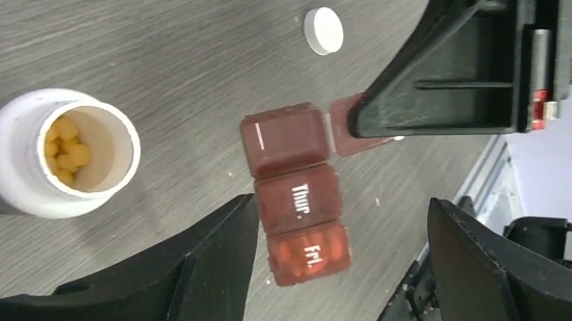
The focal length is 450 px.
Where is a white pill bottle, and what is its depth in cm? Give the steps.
Position in the image: (1, 179)
Opposite edges: (41, 89), (41, 217)
Apparent size = 217 - 89 = 128 px
Real size: about 4.7 cm
Depth = focal length * real size / apparent size = 450 * 4.7 / 128 = 16.5 cm
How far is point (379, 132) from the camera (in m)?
0.21
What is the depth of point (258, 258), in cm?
32.7
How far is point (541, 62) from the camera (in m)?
0.22
